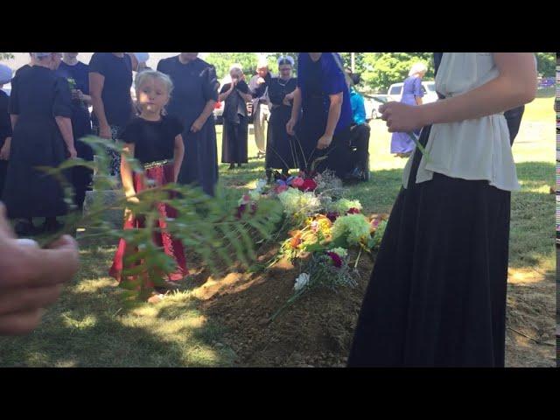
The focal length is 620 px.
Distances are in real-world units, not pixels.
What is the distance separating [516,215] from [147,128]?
14.3 feet

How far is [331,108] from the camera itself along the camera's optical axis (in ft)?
17.9

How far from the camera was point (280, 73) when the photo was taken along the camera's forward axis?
8812mm

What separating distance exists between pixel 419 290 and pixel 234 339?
174 cm

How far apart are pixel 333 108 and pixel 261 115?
26.3ft

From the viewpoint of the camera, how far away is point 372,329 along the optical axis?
2492 mm

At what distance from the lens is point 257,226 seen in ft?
4.36

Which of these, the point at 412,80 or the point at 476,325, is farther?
the point at 412,80

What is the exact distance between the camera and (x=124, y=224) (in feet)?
10.8

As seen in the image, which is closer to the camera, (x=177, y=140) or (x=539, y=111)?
(x=177, y=140)

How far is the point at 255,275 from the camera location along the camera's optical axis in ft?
14.6

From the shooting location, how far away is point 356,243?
167 inches

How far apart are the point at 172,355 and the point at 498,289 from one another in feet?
6.48

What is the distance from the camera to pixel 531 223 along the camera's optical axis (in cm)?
636

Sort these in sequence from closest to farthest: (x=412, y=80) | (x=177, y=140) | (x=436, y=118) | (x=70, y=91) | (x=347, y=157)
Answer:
(x=436, y=118)
(x=177, y=140)
(x=70, y=91)
(x=347, y=157)
(x=412, y=80)

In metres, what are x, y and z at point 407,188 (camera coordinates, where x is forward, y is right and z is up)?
(2.36, 0.48, 0.08)

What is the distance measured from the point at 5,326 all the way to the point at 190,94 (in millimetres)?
5506

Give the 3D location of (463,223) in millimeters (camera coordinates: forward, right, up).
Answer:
(2178, 644, -48)

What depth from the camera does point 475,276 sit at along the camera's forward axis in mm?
2168

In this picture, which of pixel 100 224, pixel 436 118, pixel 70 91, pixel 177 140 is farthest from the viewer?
pixel 70 91

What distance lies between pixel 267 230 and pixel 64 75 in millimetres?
5785

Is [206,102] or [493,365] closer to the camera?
[493,365]

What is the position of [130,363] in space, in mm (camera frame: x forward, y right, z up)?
(3455, -832, -856)
